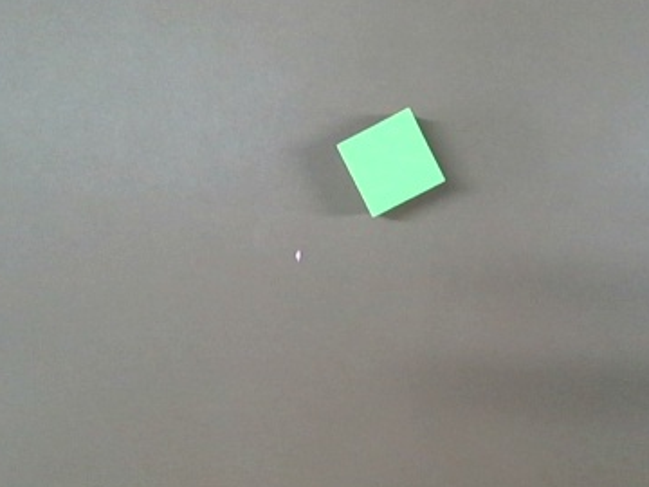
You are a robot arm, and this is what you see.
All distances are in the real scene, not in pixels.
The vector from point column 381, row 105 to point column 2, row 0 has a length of 31.7 centimeters.
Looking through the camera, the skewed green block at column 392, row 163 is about 52.0 centimeters away.
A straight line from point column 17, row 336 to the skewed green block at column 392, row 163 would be 35.5 centimeters long.
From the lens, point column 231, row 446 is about 61.0 centimeters away.
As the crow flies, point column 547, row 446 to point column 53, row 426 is 43.2 centimeters.
